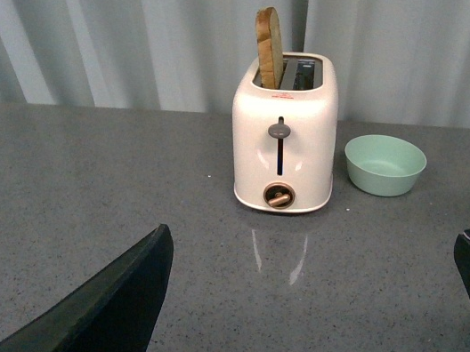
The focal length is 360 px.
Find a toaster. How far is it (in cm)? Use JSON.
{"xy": [284, 126], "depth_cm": 38.4}
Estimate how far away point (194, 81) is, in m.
0.72
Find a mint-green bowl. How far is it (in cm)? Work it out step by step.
Position in the image: (384, 164)
Edges: (347, 165), (425, 165)
Size in pixels = 425 - 347 = 78 px
True size: about 11.4 cm
Depth = focal length * true size / size in pixels = 360 * 11.4 / 78 = 52.6 cm
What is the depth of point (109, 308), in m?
0.07
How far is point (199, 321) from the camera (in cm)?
34.2
